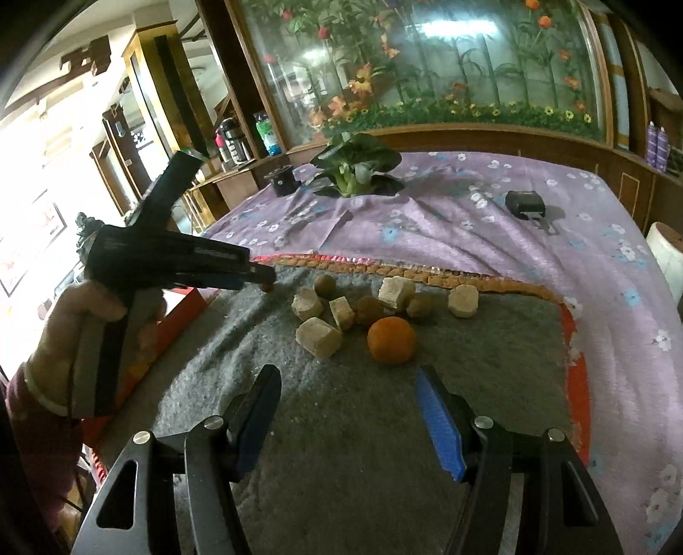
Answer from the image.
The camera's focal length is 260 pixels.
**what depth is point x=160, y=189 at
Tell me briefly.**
The distance from the camera to point x=160, y=189 is 14.1 centimeters.

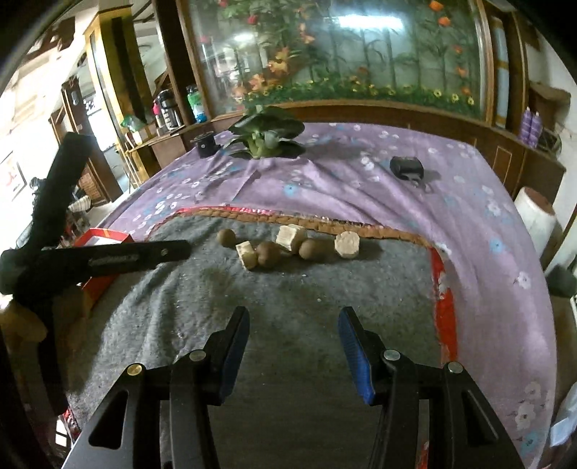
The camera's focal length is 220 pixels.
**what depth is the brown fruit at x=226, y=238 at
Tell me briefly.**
The distance from the camera to the brown fruit at x=226, y=238 is 23.9 centimeters.

